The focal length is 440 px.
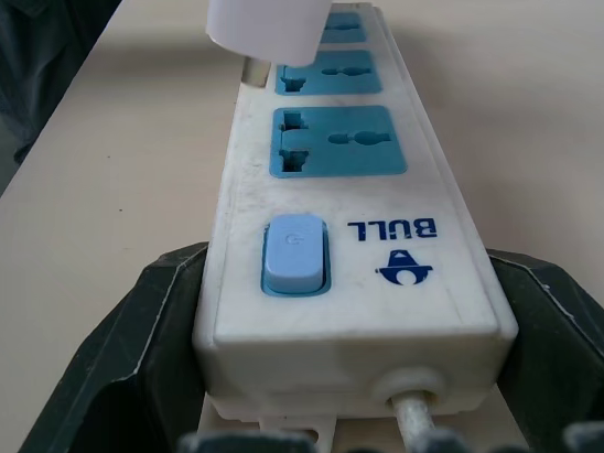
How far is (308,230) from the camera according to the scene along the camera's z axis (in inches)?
3.17

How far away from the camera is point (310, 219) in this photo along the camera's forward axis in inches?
3.25

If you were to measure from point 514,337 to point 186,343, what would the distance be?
2.08 inches

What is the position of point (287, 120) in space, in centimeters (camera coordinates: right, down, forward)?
(-0.4, -2.9, 11.8)

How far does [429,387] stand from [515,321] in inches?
0.72

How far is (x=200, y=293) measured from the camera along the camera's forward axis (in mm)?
77

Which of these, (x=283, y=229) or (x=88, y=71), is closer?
(x=283, y=229)

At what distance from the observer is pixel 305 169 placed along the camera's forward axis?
99 millimetres

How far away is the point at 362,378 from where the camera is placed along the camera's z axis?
0.248 ft

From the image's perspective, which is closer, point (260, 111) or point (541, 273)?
point (541, 273)

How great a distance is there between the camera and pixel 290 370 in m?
0.074

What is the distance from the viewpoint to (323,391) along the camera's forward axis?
0.078 meters

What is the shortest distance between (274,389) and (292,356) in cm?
1.1

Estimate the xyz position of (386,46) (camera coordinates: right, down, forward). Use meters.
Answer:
(0.030, -0.064, 0.152)

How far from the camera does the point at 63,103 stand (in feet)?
0.685

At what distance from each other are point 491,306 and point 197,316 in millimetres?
49

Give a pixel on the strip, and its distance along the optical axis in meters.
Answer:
(340, 229), 0.084 meters

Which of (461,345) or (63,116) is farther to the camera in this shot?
(63,116)
